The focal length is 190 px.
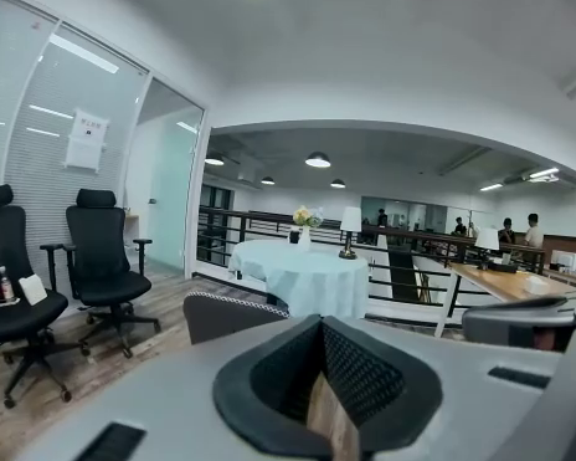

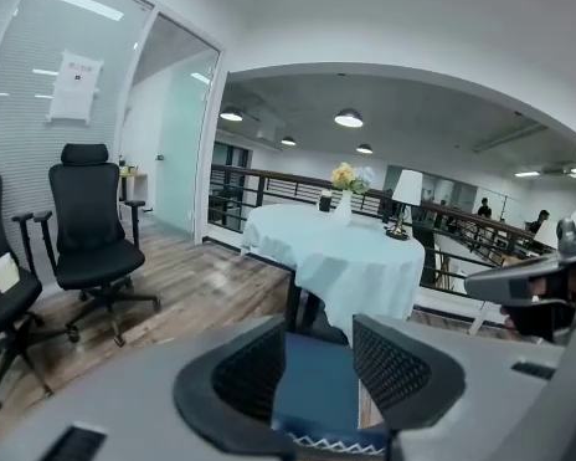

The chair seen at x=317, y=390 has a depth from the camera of 0.5 m.
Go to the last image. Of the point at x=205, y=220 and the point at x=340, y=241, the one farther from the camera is the point at x=205, y=220.
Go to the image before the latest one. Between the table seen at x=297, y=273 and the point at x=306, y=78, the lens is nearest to the table seen at x=297, y=273.
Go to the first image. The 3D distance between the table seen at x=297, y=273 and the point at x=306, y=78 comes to 2.4 m.
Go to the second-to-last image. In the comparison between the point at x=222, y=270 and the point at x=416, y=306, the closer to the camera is the point at x=416, y=306.
